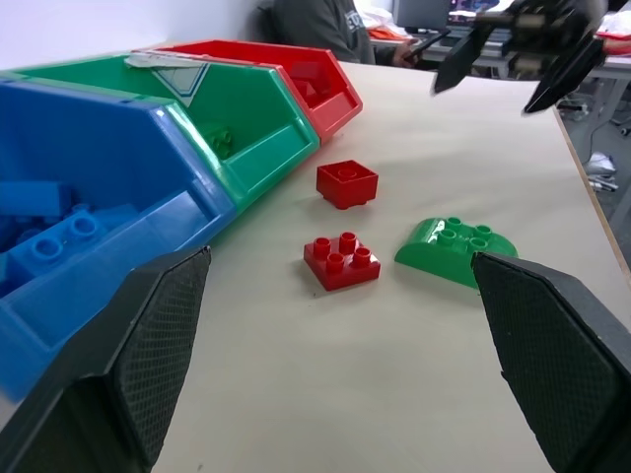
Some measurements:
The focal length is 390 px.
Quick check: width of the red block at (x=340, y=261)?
3.8 centimeters.
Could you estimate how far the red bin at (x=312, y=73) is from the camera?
35.0 centimeters.
